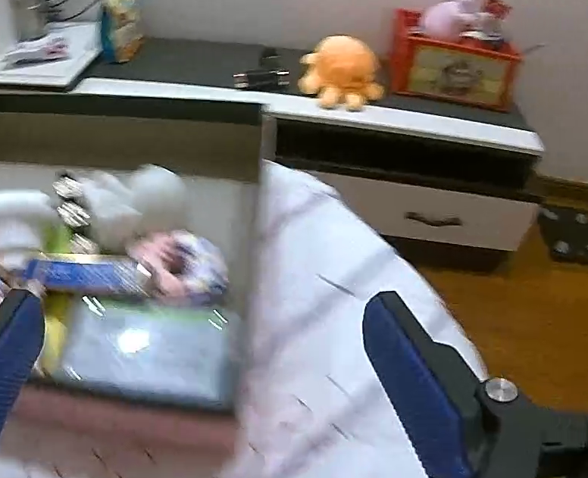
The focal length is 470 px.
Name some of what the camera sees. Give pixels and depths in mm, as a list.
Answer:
- white toy (135, 197): 264 mm
- flat packet (146, 348): 211 mm
- orange plush (339, 72): 1015 mm
- low cabinet (400, 178): 1090 mm
- red box (457, 68): 1065 mm

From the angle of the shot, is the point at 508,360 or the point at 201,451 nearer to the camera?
the point at 201,451

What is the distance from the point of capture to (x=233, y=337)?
0.723 feet

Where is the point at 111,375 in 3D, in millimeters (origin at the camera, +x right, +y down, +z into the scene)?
(-81, 65, 198)

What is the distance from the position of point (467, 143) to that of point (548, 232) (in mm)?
620

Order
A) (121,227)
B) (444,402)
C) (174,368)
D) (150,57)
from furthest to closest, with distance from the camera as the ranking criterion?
(150,57) → (121,227) → (174,368) → (444,402)

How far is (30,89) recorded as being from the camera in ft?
3.187

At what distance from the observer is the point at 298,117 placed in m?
1.012

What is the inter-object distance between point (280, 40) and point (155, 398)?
1.254 m

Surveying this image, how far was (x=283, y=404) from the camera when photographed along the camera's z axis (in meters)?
0.236

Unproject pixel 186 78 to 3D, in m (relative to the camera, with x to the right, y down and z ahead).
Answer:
(-0.260, -0.395, 1.082)

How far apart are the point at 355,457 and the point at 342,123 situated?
0.880m

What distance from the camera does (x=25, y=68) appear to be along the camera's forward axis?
100.1 centimetres

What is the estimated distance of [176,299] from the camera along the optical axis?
242 mm

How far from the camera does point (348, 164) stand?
1.095 meters

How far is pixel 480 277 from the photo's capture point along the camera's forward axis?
126.3 cm

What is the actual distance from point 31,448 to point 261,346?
13.7 cm

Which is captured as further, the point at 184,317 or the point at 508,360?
the point at 508,360
